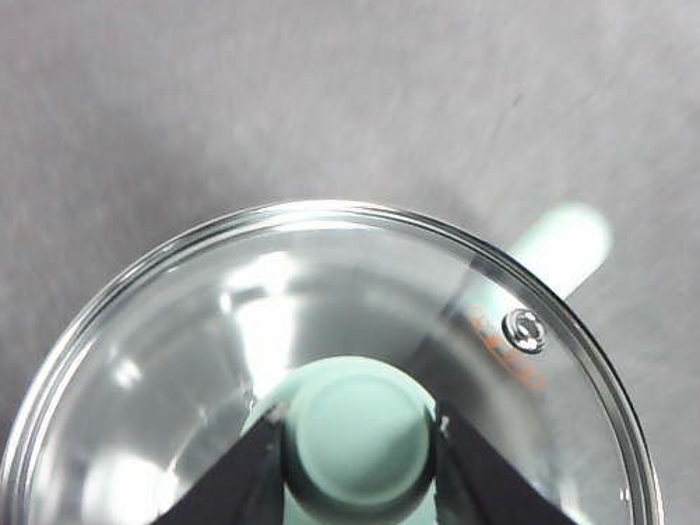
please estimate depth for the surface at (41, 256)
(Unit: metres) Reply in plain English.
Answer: Looking through the camera, the surface at (41, 256) is about 0.365 metres away.
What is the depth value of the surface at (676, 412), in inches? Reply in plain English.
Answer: The range from the camera to the surface at (676, 412) is 14.0 inches.
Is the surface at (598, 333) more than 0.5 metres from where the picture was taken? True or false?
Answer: false
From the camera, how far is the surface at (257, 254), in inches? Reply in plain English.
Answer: The surface at (257, 254) appears at a camera distance of 7.8 inches.
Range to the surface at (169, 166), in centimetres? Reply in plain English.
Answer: Looking through the camera, the surface at (169, 166) is about 39.8 centimetres away.
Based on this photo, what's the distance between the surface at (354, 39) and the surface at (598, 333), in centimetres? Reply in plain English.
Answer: distance from the surface at (354, 39) to the surface at (598, 333) is roughly 26.2 centimetres
